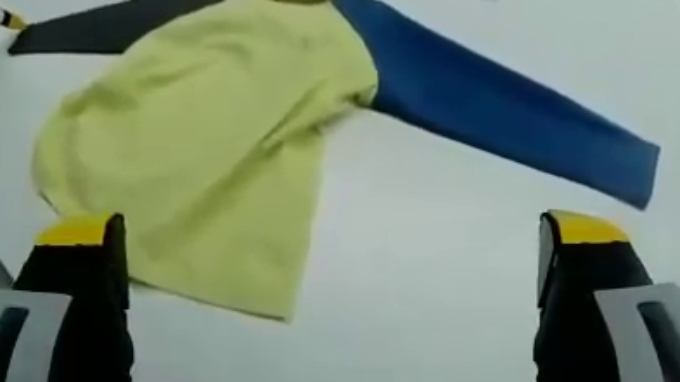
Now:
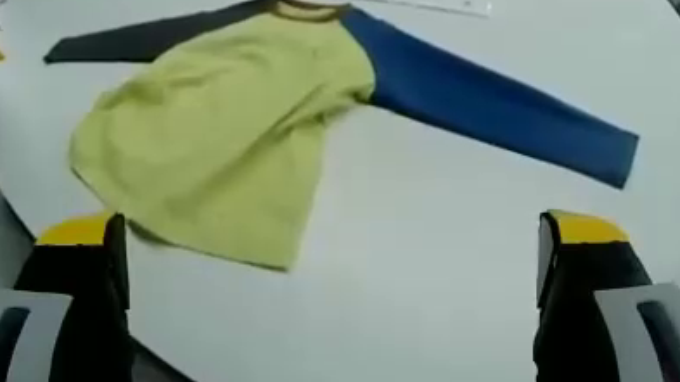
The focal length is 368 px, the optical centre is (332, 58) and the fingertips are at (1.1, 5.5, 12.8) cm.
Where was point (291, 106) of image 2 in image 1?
[282, 113]
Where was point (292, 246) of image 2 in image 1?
[290, 291]
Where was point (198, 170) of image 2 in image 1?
[178, 193]
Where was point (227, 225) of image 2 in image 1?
[216, 265]
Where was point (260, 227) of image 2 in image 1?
[253, 268]
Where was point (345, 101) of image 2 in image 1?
[343, 105]
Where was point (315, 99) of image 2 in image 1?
[310, 104]
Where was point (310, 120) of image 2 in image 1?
[304, 130]
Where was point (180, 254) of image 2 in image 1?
[166, 300]
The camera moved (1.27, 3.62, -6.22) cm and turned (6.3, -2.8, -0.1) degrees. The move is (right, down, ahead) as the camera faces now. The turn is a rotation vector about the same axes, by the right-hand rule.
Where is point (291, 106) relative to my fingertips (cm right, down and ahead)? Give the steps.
In image 1: (282, 113)
Lens distortion: small
With the camera's turn undone = (282, 113) rotated by (-6.3, 2.8, 0.1) degrees = (299, 155)
Disparity in y = 155 - 106 = 49 px
Pixels from centre = 155 - 58 = 97 px
Depth = (focal length * move down - pixels from centre * move ahead) / disparity = (368 * 3.62 - 97 * (-6.22)) / 49 = (1332.16 - (-603.34)) / 49 = 1935.5 / 49 = 39.5 cm
Right of the camera = (x - centre x) * depth / focal length = (291 - 332) * 39.5 / 368 = -4.4 cm
Down from the camera = (y - centre y) * depth / focal length = (106 - 58) * 39.5 / 368 = 5.2 cm
From the fingertips = (right, down, depth) - fingertips = (-4.4, 5.2, 39.5) - (1.1, 5.5, 12.8) = (-5.5, -0.3, 26.7) cm
Between the fingers? no
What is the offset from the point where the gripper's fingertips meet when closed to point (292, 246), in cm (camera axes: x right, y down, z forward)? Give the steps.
In image 1: (290, 291)
Lens distortion: too large to triangulate
Depth by eye: about 27.0 cm
Right of the camera: about -3.3 cm
Down from the camera: about 15.4 cm
From the fingertips = (right, down, depth) - fingertips = (-3.3, 15.4, 27.0) - (1.1, 5.5, 12.8) = (-4.4, 9.9, 14.2) cm
Between the fingers? no
